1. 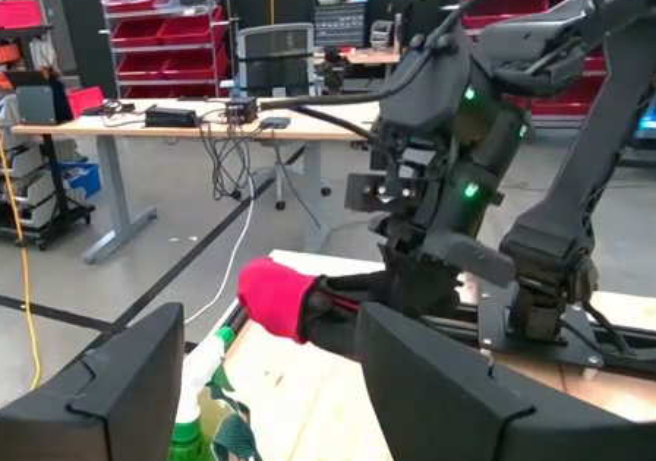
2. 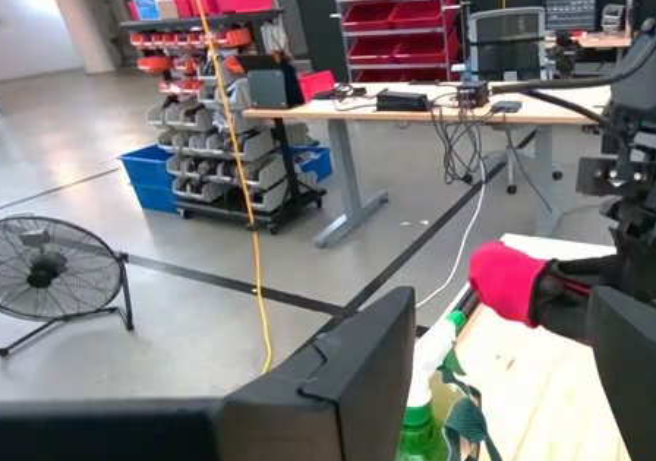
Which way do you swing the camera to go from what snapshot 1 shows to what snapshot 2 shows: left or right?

Left.

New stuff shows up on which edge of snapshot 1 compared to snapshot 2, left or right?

Right.

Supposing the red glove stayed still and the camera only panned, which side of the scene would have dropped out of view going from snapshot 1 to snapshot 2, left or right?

Right.

